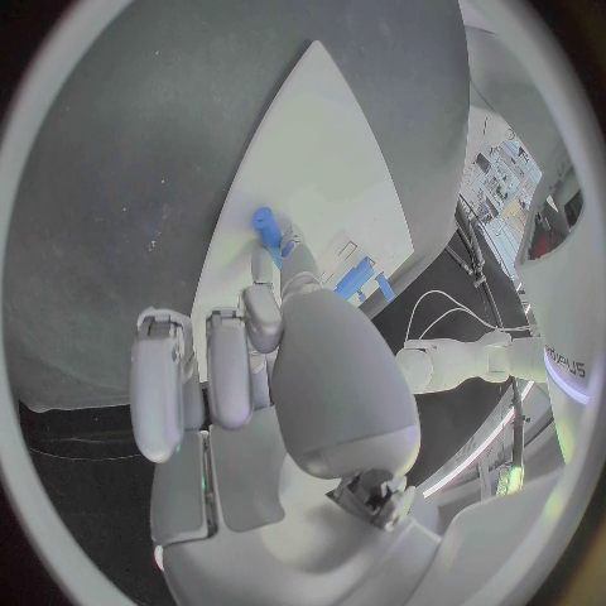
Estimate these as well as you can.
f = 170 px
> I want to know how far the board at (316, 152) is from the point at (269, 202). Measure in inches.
My estimate is 1.6 in.
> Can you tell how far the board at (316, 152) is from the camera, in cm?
9.1 cm.
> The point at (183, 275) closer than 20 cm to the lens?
yes
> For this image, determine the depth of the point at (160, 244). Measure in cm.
About 8.8 cm.
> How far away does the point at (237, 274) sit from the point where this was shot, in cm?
I'd estimate 14.0 cm.
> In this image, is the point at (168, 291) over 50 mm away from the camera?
yes
